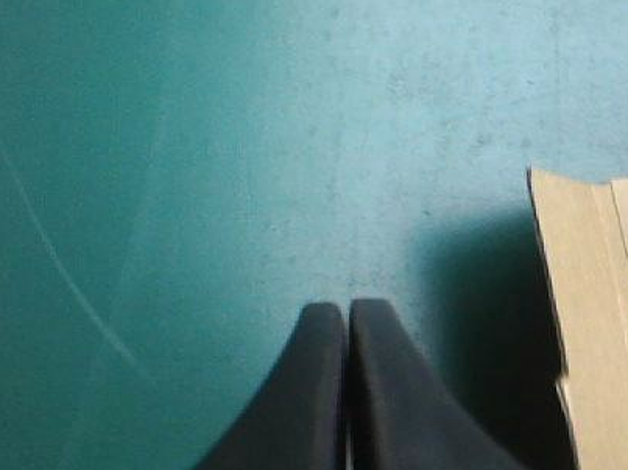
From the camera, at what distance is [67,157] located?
264mm

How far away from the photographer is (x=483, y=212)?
281 mm

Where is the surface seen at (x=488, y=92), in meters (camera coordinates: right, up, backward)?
(0.066, 0.054, -0.287)

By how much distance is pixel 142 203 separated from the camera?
0.265 m

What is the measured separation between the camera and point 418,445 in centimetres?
7.9

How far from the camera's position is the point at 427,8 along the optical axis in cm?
28.7

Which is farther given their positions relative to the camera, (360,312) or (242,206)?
(242,206)

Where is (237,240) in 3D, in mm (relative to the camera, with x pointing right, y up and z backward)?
(-26, -2, -268)

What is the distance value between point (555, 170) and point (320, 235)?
0.308 ft

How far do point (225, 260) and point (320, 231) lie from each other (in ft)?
0.113

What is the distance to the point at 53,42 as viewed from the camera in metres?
0.267

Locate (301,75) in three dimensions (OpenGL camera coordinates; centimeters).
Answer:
(-0.5, 5.8, -27.7)

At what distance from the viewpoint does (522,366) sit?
0.906 ft

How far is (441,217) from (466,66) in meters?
0.059

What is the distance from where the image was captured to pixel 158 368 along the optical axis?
260 millimetres

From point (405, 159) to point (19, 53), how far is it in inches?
5.52

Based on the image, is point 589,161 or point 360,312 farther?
point 589,161

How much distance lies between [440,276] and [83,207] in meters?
0.125

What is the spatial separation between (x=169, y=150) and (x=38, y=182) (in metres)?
0.044

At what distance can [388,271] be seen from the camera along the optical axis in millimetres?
274

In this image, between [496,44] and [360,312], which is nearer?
[360,312]
